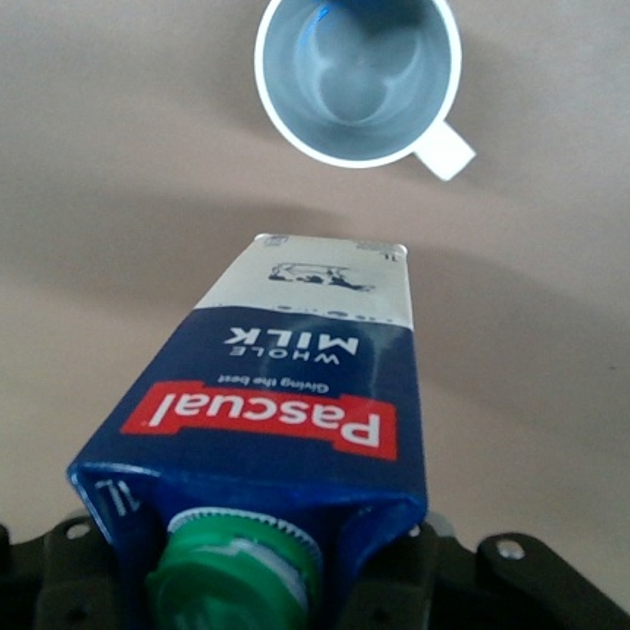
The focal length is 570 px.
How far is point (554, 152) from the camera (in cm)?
32.4
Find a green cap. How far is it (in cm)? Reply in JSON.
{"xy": [237, 572], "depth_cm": 9.4}
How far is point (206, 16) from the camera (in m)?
0.315
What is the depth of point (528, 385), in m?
0.382
